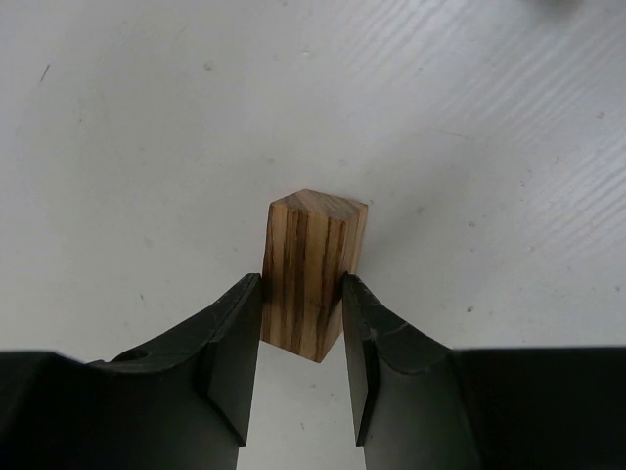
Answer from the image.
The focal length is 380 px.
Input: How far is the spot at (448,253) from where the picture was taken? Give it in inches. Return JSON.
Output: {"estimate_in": 6.1}
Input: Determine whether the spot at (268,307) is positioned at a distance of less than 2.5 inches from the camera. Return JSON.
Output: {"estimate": false}
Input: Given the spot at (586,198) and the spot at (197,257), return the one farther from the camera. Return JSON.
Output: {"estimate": "spot at (197,257)"}
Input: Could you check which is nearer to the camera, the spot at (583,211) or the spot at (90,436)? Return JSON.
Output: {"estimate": "spot at (90,436)"}
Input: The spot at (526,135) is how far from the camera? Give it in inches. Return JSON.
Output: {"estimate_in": 5.3}
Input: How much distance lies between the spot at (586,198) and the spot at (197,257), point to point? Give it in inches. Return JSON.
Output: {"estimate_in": 6.4}
